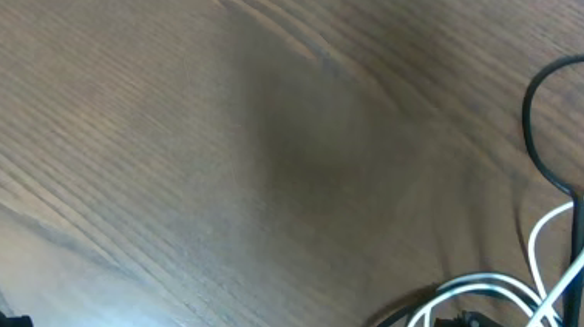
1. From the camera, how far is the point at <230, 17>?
That's 13.4 inches.
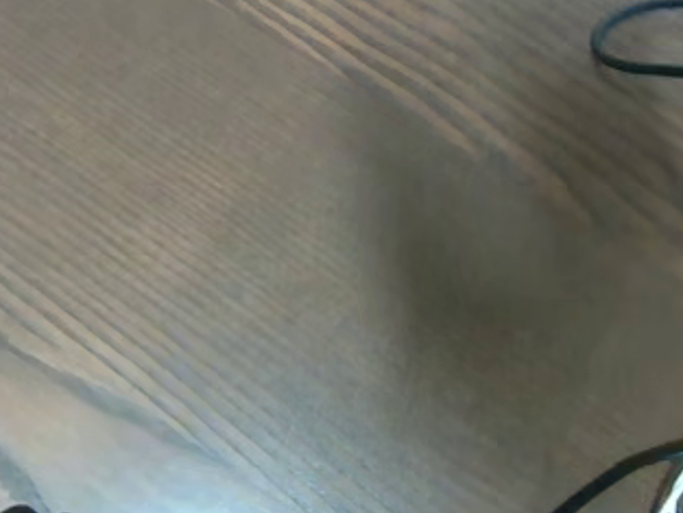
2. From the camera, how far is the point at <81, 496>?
That's 11.9 inches.
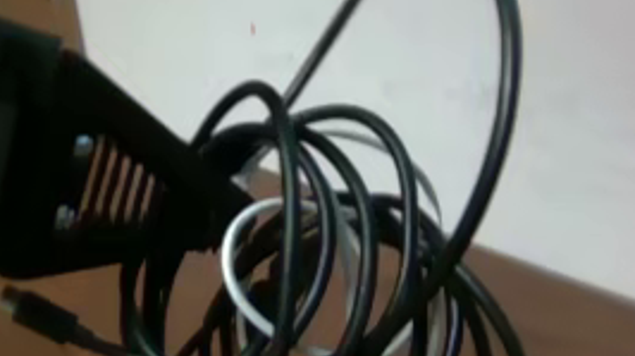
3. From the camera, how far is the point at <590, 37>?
That's 24.1 inches.
